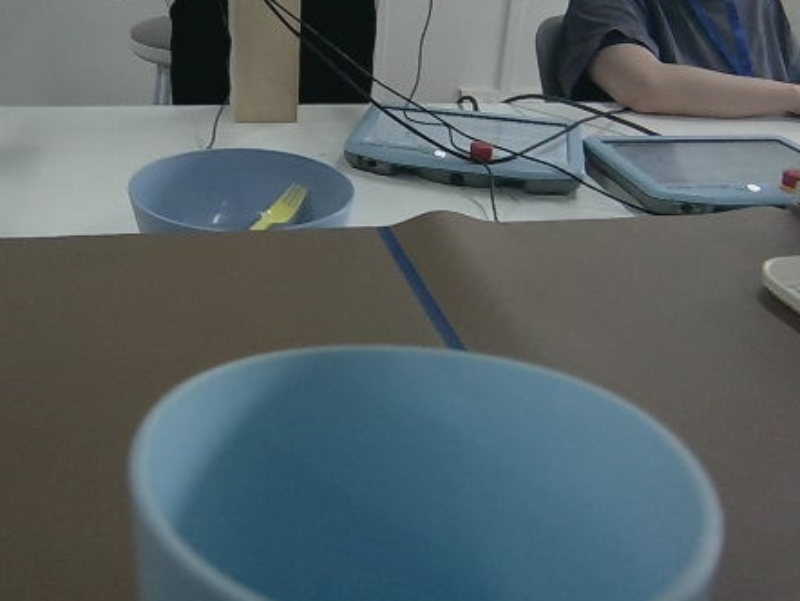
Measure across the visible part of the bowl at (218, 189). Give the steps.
Real size ≈ 19.5 cm
Opposite edges: (129, 190), (353, 190)
Size in pixels = 353 - 129 = 224 px
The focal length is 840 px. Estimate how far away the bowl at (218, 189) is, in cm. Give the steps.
Depth = focal length × real size / size in pixels = 840 × 19.5 / 224 = 73.1 cm
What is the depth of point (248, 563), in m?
0.161
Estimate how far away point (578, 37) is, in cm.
146.0
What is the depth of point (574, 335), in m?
0.517
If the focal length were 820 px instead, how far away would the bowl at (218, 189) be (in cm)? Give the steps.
Depth = focal length × real size / size in pixels = 820 × 19.5 / 224 = 71.4 cm
